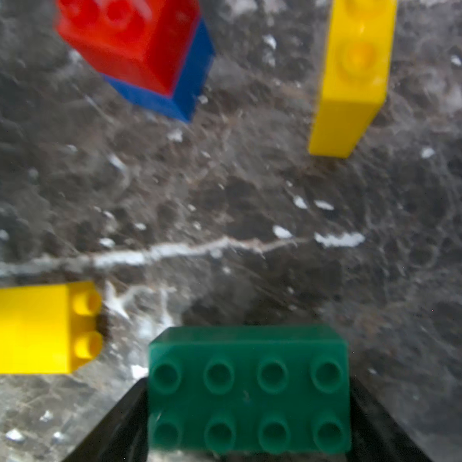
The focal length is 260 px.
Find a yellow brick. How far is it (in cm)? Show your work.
Location: (363, 20)
Edges: (324, 72), (387, 82)
Span in pixels = √((387 − 324)² + (82 − 72)²) = 64 px
Actual span ≈ 1.6 cm
Distance = focal length × actual span ÷ span in pixels = 260 × 1.6 ÷ 64 = 6.5 cm
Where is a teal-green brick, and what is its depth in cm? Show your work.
Location: (248, 389)
Edges: (148, 391), (348, 388)
Span in pixels = √((348 − 148)² + (391 − 388)²) = 200 px
Actual span ≈ 6.0 cm
Distance = focal length × actual span ÷ span in pixels = 260 × 6.0 ÷ 200 = 7.8 cm
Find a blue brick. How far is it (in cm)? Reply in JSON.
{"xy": [176, 106], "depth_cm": 10.0}
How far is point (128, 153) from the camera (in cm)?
11.6
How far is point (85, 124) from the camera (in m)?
0.120
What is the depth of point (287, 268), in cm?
10.4
